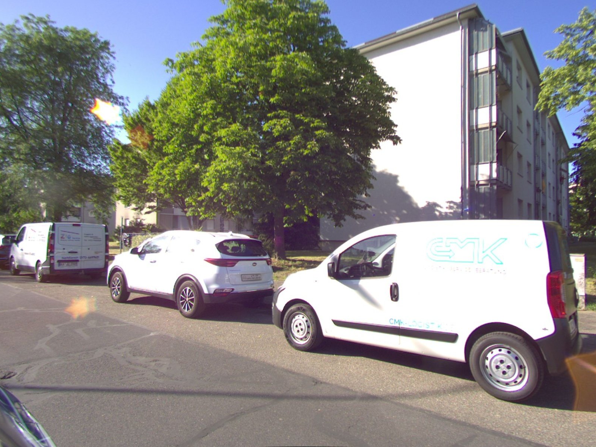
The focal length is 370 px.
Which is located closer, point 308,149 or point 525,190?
point 308,149

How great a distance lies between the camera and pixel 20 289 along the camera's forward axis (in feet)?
36.6

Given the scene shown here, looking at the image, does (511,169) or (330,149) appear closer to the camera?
(330,149)

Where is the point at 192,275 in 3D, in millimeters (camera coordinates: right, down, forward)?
(-1990, 952, 7122)

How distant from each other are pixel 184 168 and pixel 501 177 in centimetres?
1475

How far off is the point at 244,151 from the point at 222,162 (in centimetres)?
239

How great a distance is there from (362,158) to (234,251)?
26.5ft

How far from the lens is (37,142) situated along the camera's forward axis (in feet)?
103

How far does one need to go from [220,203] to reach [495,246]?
10.3 meters

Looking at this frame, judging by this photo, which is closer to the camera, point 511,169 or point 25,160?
point 511,169

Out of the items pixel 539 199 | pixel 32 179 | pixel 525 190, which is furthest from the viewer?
pixel 32 179

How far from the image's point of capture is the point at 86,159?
3589 centimetres

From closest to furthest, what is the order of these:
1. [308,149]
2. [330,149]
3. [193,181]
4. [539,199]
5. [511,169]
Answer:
[308,149] < [330,149] < [193,181] < [511,169] < [539,199]

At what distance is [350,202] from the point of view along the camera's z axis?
14098mm

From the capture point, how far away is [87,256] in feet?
41.4

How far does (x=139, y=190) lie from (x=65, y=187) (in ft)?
64.4

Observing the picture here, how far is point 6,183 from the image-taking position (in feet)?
96.5

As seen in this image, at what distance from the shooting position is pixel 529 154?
24.3 m

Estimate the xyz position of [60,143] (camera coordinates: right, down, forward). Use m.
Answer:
(-21.08, -6.96, 33.64)

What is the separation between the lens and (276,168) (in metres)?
11.3

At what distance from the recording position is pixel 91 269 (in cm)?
1269

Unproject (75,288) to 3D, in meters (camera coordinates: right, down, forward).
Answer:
(-6.77, 1.93, 11.51)

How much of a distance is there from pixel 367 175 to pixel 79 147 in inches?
1179
